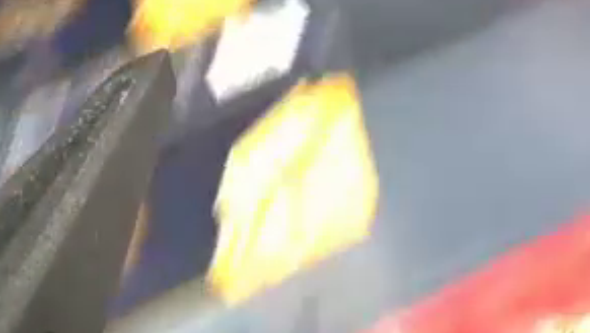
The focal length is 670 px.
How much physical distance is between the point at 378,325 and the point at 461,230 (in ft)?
0.20

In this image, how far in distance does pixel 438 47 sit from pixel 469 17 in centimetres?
3.5

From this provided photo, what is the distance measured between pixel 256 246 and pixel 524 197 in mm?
132

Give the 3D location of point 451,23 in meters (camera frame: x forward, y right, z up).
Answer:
(0.410, 0.100, 0.091)

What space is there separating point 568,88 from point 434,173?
0.10m

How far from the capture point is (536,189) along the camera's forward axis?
0.32 m

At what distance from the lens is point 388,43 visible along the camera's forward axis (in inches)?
16.03

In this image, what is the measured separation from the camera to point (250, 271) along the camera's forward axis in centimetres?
32.1

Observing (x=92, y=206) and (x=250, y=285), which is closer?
(x=92, y=206)

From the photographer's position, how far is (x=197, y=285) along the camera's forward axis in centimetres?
32.1

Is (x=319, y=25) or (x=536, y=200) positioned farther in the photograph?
(x=319, y=25)

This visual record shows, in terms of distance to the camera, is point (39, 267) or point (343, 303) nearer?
point (39, 267)

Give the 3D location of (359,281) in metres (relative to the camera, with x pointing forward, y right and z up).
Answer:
(0.305, 0.030, -0.052)

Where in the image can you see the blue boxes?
(288,181)

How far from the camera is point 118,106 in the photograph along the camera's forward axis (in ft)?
0.36

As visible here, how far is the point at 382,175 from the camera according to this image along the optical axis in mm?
342

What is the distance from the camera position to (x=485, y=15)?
40.9 centimetres

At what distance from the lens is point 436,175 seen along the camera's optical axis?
1.097 feet
